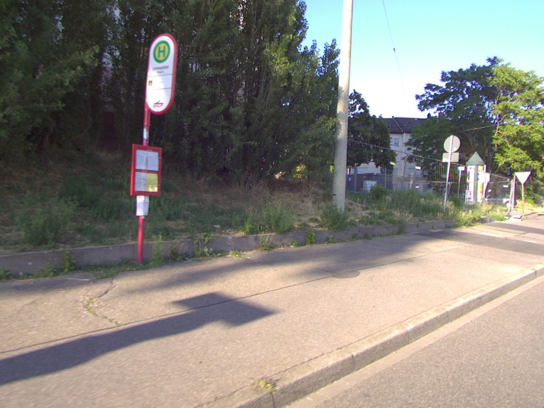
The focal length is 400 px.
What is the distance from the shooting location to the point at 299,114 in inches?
457

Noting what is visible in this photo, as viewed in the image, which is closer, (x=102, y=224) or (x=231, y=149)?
(x=102, y=224)

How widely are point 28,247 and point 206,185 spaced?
542 centimetres

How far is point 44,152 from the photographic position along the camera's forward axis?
8.51m

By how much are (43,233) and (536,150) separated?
6031 cm

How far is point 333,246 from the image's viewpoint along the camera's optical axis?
8.68 m

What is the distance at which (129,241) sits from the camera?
6202mm

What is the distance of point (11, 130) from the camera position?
6328mm

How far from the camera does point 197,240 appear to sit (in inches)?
274

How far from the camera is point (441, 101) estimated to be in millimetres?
59471

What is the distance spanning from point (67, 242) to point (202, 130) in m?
4.75

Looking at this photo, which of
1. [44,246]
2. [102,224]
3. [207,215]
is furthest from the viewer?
[207,215]

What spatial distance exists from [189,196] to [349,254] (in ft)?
13.5

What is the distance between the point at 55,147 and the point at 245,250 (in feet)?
16.3

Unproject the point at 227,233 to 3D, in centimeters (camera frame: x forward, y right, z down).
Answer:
(769, -87, 54)

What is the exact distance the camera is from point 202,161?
10108 mm

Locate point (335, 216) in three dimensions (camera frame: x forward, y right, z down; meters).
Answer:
(9.52, 1.46, 0.27)

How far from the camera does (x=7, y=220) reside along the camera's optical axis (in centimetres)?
631

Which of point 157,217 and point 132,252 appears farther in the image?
point 157,217

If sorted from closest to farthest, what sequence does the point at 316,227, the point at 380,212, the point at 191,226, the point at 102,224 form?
the point at 102,224 < the point at 191,226 < the point at 316,227 < the point at 380,212

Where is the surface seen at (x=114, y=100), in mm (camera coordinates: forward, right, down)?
(9801, -3955, -2515)

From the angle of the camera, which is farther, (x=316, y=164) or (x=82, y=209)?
(x=316, y=164)

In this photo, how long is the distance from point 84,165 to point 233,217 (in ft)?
12.0
